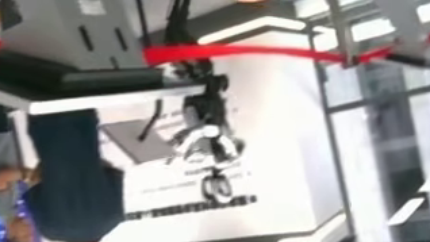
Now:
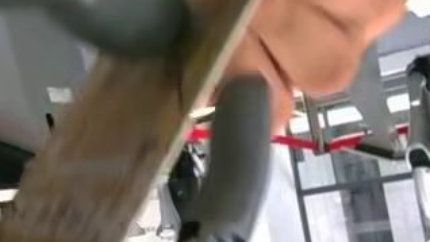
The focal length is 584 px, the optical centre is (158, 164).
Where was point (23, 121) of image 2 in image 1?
[56, 35]
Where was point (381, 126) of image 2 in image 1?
[413, 34]
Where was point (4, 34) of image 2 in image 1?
out of view
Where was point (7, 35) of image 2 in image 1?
out of view
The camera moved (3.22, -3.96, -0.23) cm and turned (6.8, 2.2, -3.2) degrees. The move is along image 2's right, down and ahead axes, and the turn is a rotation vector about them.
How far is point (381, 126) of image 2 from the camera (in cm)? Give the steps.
Same point in image 1: (413, 34)
Lens distortion: small
Corrected for the turn = (413, 34) rotated by (-6.8, -2.2, 3.2) degrees = (387, 120)
Disparity in x = 387 - 381 = 6 px, too small to triangulate
Depth ≈ 357.8 cm
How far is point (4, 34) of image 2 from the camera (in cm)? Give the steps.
Same point in image 1: out of view, so can't triangulate
Depth ≈ 105.2 cm
